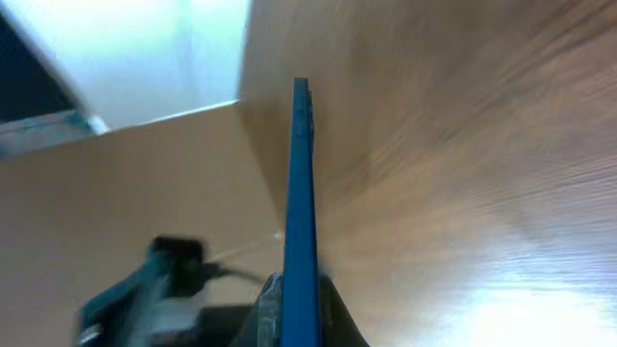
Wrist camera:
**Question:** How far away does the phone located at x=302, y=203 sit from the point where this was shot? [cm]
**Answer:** Approximately 9.7 cm.

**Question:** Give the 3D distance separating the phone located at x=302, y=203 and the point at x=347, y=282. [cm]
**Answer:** Close to 52.3 cm.

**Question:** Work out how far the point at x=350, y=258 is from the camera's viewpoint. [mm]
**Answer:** Close to 536 mm.

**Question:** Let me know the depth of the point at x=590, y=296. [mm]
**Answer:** Approximately 209 mm.

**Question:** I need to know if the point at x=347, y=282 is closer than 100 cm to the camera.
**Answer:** Yes.

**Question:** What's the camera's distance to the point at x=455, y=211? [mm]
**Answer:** It's roughly 295 mm from the lens.

